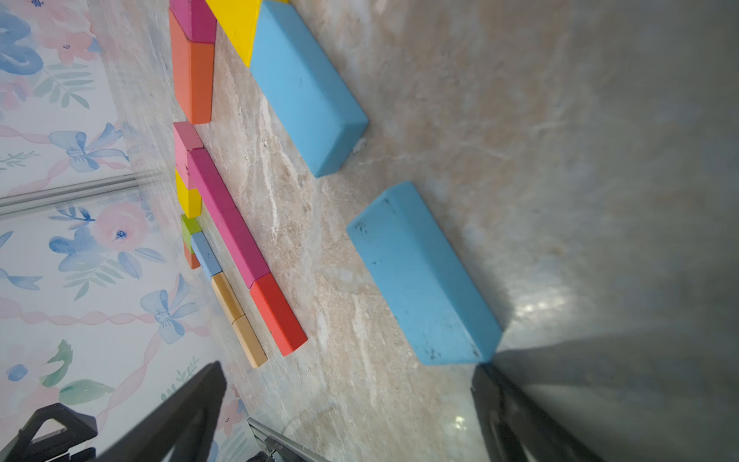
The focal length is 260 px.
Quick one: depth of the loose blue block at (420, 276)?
Depth: 87 mm.
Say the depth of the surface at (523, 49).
Looks like 61 mm.
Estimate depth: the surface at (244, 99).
158 mm from the camera.
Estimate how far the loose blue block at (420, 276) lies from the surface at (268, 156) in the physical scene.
My estimate is 119 mm.
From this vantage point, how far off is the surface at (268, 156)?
About 159 mm from the camera.
